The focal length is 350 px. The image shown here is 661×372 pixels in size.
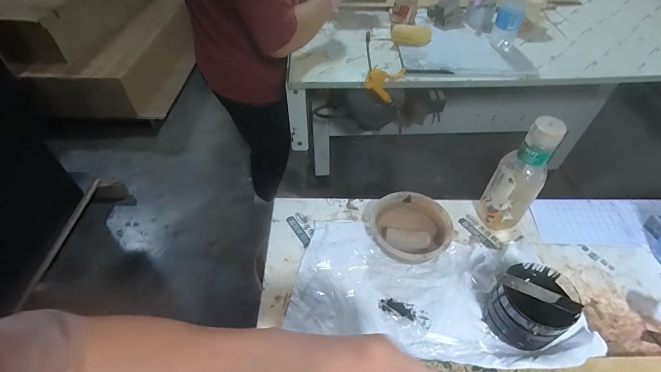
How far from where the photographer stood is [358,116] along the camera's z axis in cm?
106.7

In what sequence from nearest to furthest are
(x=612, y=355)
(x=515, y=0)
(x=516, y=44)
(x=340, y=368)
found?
(x=340, y=368) → (x=612, y=355) → (x=515, y=0) → (x=516, y=44)

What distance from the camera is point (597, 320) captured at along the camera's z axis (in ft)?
1.630

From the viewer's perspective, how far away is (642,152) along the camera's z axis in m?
1.603

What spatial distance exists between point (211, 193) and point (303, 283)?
158.9 cm

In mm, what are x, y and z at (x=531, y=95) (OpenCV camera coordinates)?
(815, -367, 1399)

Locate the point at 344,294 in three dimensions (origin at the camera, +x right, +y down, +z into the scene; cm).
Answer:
(2.1, 16.1, 51.2)

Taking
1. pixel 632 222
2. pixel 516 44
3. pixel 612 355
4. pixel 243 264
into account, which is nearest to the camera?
pixel 612 355

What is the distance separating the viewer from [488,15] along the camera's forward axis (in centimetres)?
103.3

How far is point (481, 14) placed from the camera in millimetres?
1033

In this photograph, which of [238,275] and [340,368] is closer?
[340,368]

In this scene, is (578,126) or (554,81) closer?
(554,81)

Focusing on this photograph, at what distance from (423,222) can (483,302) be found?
0.505 ft

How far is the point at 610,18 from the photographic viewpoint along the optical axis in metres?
1.137

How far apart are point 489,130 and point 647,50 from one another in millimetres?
650

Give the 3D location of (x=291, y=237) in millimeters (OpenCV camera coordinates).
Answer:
(-67, 87, 589)

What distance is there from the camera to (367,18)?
1159mm

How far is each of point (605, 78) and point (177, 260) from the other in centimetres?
184.3

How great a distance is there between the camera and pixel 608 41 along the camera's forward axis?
102.3cm

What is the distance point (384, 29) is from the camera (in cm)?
107.1

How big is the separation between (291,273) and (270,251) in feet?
0.186

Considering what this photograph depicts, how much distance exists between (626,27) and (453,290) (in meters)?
1.152

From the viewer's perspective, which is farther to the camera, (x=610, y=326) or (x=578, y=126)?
(x=578, y=126)
